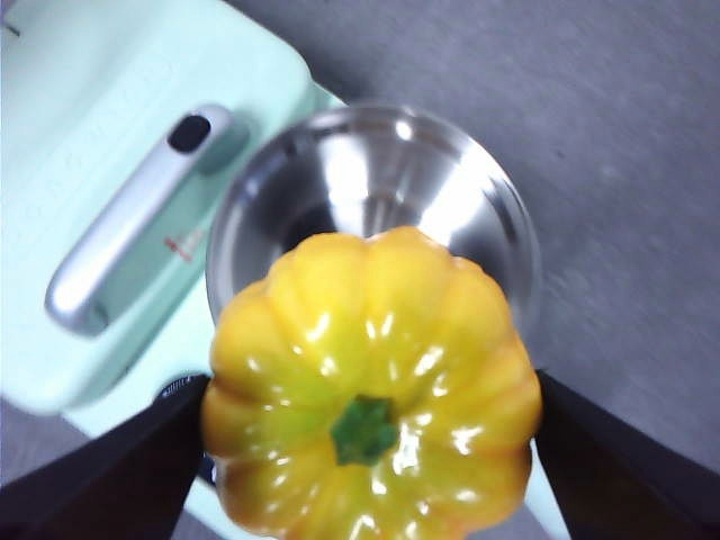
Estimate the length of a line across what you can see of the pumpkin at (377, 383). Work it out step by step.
True size ~ 6.6 cm
Opposite edges: (209, 383), (538, 383)
Apparent size = 538 - 209 = 329 px
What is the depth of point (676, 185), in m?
0.40
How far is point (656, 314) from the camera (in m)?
0.39
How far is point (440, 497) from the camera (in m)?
0.09
